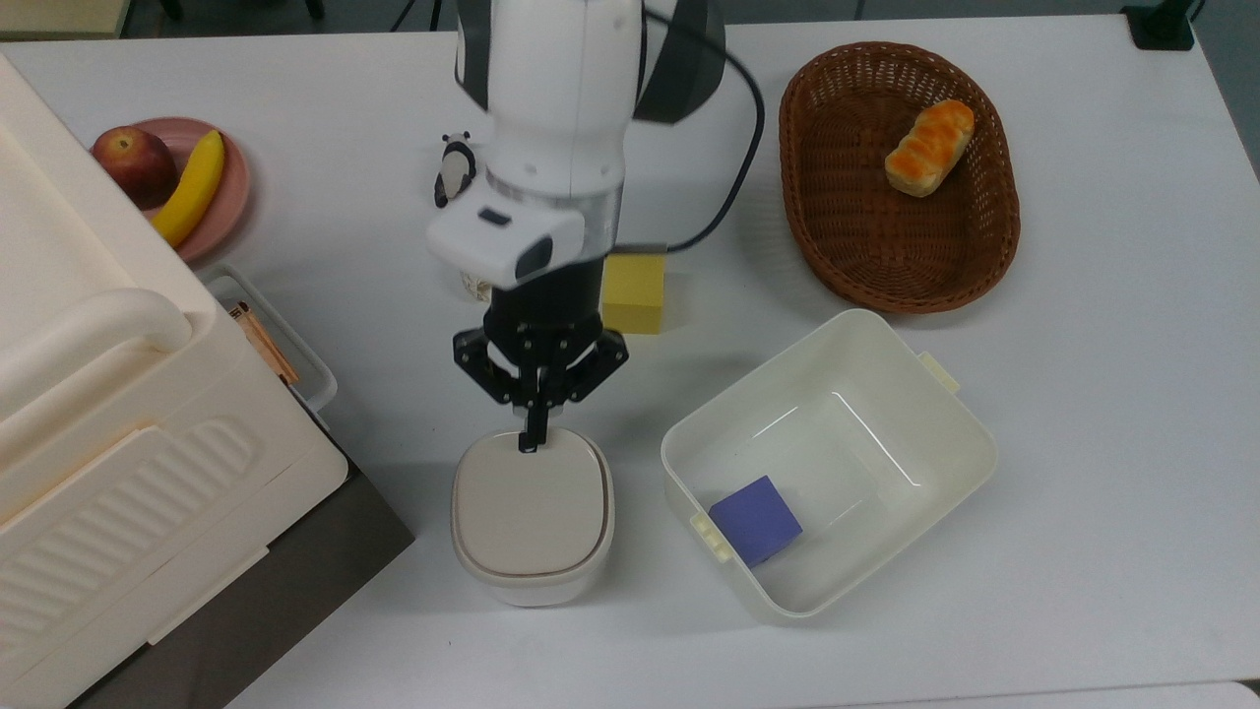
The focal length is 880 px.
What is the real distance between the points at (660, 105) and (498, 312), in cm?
17.9
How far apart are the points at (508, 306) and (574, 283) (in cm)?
4.9
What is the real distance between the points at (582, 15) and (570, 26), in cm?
0.8
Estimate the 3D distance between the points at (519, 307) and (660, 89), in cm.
17.3
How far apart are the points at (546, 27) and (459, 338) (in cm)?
23.9
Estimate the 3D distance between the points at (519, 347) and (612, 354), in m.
0.07
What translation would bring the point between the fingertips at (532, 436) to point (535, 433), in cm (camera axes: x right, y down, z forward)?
0.4, -0.3, -1.1
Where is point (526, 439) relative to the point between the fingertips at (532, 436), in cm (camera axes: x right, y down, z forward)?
-0.3, 0.1, -1.4
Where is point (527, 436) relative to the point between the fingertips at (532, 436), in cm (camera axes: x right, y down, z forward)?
-0.2, -0.1, -1.6
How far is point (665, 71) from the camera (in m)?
0.57
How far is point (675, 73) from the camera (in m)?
0.58
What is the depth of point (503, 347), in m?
0.61
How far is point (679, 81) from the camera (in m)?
0.58
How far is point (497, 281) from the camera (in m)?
0.50
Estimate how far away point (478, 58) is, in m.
0.53
